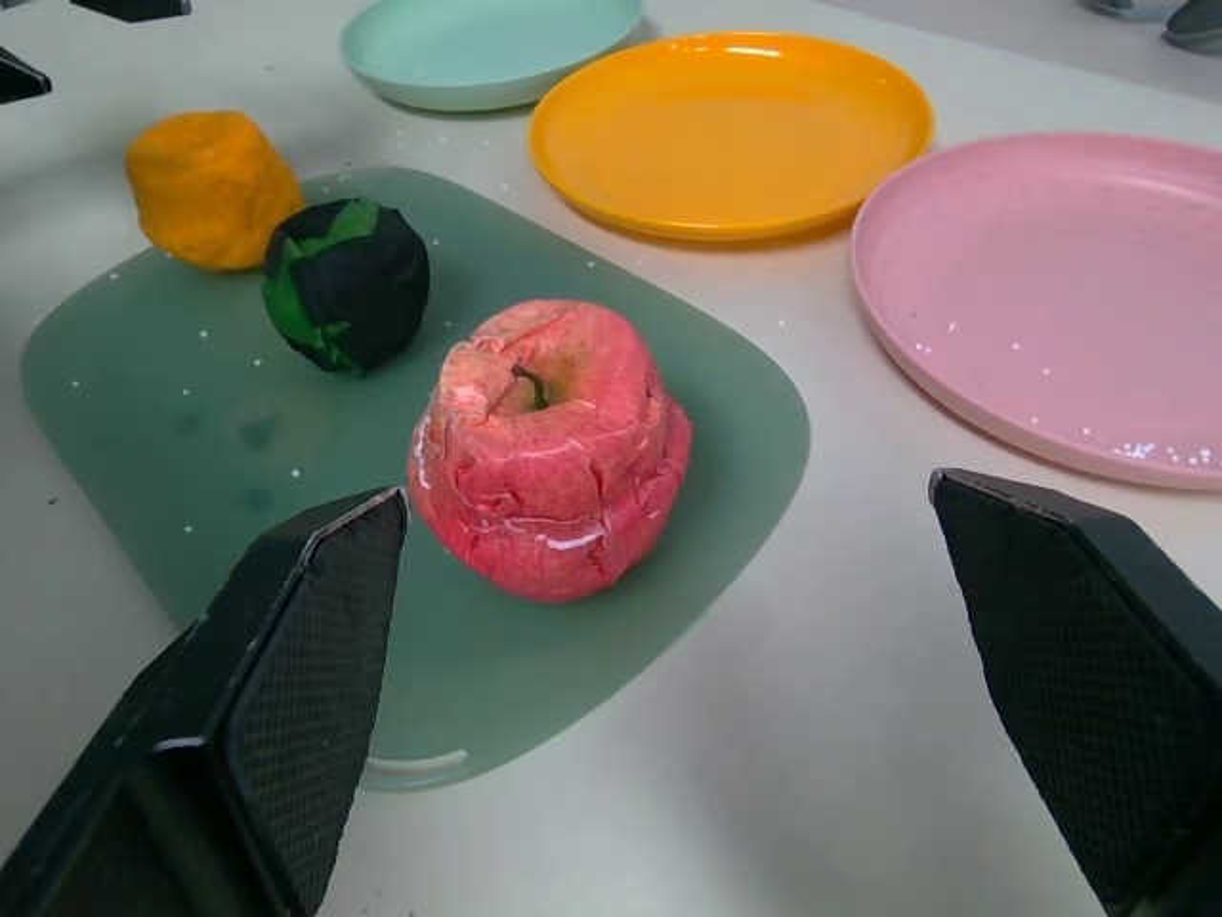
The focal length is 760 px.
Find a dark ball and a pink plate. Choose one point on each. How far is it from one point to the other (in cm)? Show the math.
Dark ball: at (346, 285), depth: about 25.6 cm
Pink plate: at (1070, 308), depth: about 28.3 cm
Gap across the image: about 26.4 cm
Depth gap = 28.3 - 25.6 = 2.7 cm
Straight-line distance = sqrt(gap across the image^2 + depth gap^2) = sqrt(26.4^2 + 2.7^2) = 26.5 cm
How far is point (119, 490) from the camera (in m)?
0.26
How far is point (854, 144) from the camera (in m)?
0.37
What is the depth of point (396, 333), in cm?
27.5
